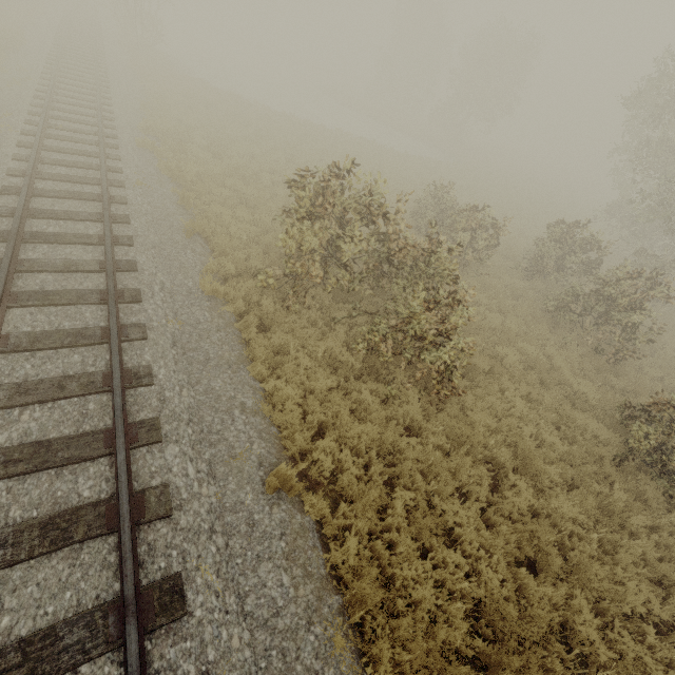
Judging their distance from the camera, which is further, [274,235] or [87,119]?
[87,119]

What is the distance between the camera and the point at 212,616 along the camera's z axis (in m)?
3.59

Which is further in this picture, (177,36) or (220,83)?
(177,36)

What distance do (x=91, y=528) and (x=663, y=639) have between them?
8.36 m

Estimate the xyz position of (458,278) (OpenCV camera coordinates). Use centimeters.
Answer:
(284, -138, 795)

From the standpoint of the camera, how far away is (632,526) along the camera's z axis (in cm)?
638

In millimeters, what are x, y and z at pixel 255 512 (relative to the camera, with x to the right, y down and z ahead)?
(-1109, 2368, 4578)

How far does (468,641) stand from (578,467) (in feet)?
16.2

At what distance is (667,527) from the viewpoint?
6703 millimetres

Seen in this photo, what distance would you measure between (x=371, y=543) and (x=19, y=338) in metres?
6.20

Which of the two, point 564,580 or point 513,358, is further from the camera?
point 513,358

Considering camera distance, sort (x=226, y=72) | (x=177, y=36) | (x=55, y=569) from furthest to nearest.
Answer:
(x=177, y=36) > (x=226, y=72) > (x=55, y=569)

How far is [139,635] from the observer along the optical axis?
326 centimetres

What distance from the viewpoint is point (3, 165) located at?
863cm

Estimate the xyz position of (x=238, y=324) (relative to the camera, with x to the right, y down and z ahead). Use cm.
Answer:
(-214, -29, 732)

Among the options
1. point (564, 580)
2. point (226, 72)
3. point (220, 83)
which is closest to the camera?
point (564, 580)

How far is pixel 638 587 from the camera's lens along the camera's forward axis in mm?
5742

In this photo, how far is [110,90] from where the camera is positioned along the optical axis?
1583 cm

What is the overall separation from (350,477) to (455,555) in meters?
1.94

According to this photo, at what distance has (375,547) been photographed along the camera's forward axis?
16.4 feet
